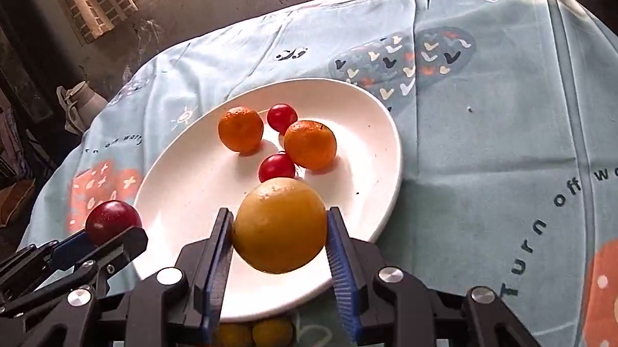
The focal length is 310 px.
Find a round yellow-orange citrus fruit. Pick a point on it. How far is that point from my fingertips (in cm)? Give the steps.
Where the fingertips would meet: at (284, 223), depth ~ 12.9 cm
Round yellow-orange citrus fruit: at (280, 223), depth ~ 10.4 cm
Forward = object depth - fingertip depth = 10.4 - 12.9 = -2.5 cm
Right of the fingertips ~ -0.2 cm
Down from the fingertips ~ -0.7 cm
Distance = sqrt(forward**2 + right**2 + down**2) = sqrt((-2.5)**2 + (-0.2)**2 + (-0.7)**2) = 2.6 cm
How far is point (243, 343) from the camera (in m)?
0.173
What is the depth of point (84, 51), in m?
1.316
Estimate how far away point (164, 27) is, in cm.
116.4
